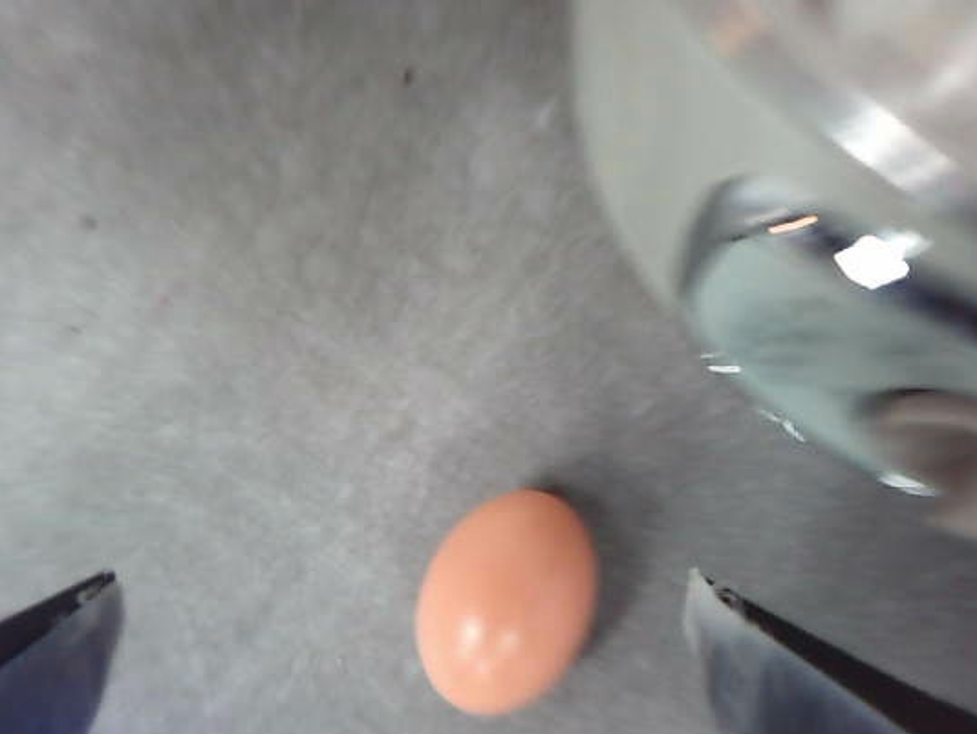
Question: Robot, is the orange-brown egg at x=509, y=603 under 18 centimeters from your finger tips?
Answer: Yes.

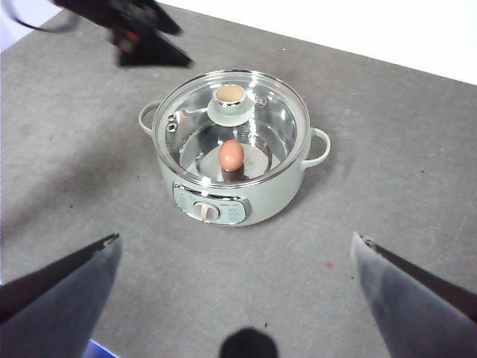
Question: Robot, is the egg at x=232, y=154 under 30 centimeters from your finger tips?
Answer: No.

